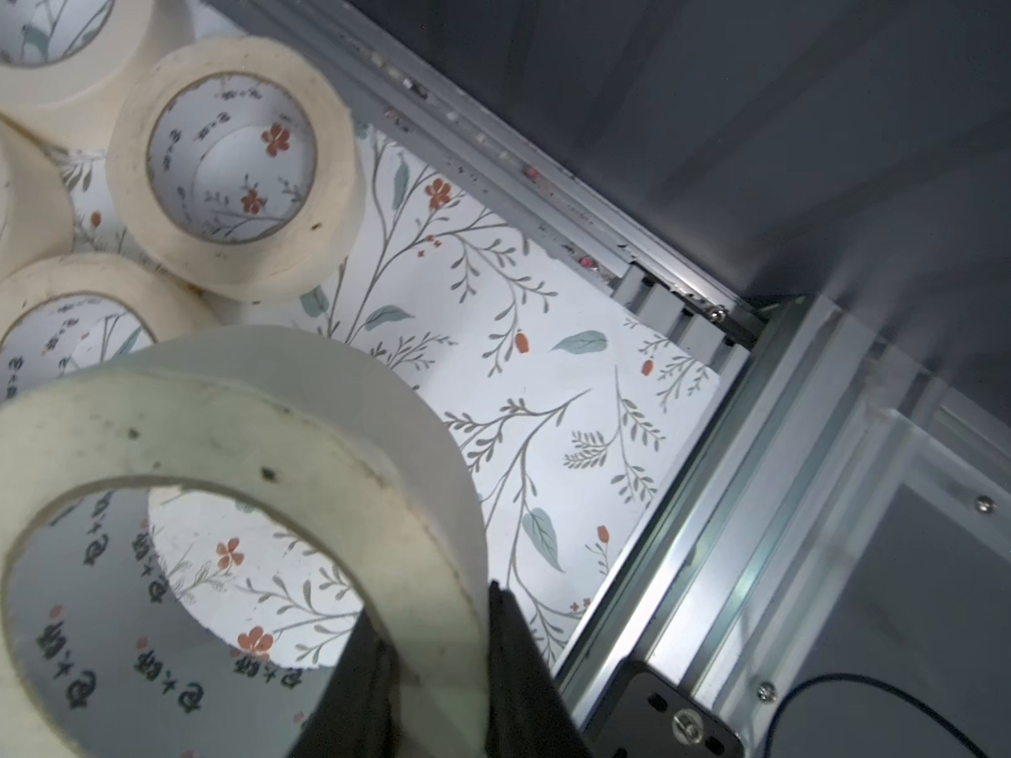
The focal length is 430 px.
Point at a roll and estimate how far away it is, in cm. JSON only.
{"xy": [233, 169], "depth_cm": 24.3}
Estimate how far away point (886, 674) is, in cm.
23.1
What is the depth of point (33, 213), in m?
0.212
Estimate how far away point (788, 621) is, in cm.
23.3
